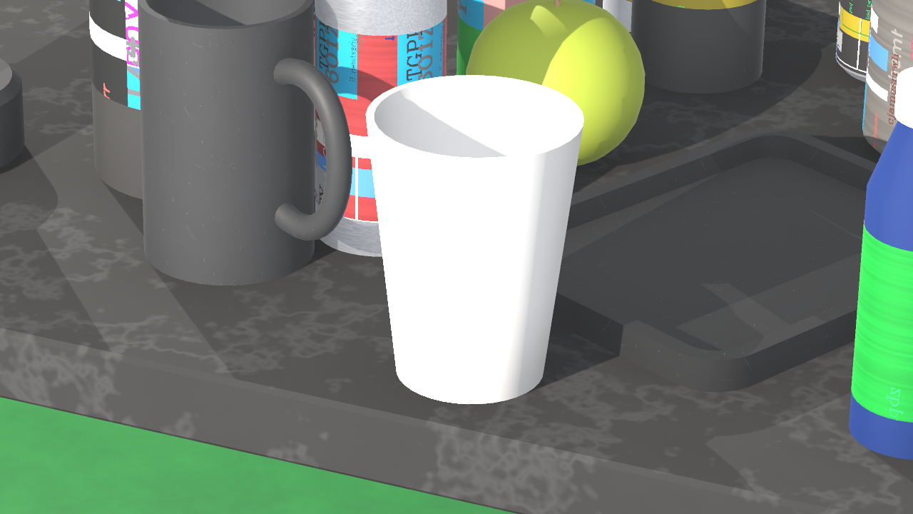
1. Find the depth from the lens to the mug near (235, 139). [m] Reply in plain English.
Maybe 1.29 metres.
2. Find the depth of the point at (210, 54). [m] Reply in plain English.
Maybe 1.27 metres.
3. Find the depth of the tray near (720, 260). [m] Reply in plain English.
Maybe 1.34 metres.
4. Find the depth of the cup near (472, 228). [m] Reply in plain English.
Maybe 1.19 metres.
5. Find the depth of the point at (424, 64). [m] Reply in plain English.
Maybe 1.31 metres.
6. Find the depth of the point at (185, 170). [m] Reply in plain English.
Maybe 1.30 metres.
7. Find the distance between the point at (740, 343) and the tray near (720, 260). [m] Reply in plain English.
Around 0.07 metres.
